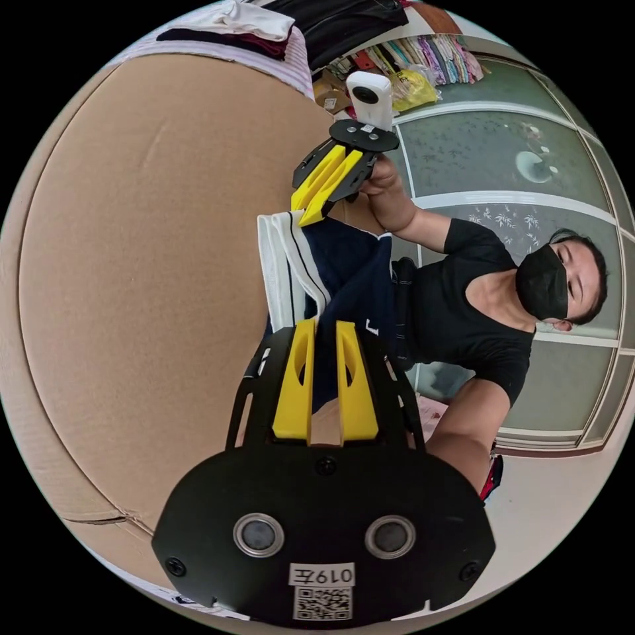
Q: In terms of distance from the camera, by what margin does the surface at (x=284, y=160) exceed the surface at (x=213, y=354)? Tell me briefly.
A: 0.042 m farther.
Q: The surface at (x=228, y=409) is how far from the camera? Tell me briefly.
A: 0.255 m from the camera.
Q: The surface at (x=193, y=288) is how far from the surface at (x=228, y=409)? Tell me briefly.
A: Close to 0.191 m.
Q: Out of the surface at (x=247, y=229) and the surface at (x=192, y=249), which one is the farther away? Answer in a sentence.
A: It's the surface at (x=247, y=229).
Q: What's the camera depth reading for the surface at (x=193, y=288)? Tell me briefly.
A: Depth: 0.210 m.
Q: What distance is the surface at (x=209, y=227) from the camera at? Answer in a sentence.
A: It's 0.212 m away.
